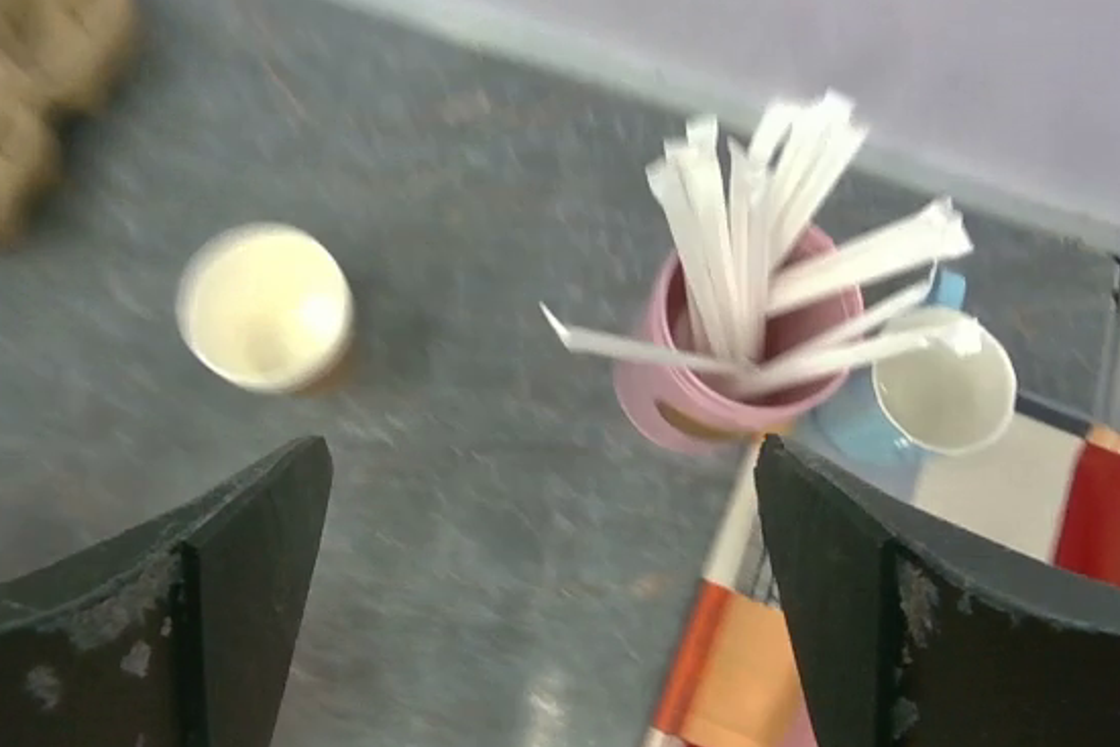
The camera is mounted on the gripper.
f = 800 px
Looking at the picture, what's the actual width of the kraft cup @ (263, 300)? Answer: 9.4 centimeters
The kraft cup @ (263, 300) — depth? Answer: 45.4 centimeters
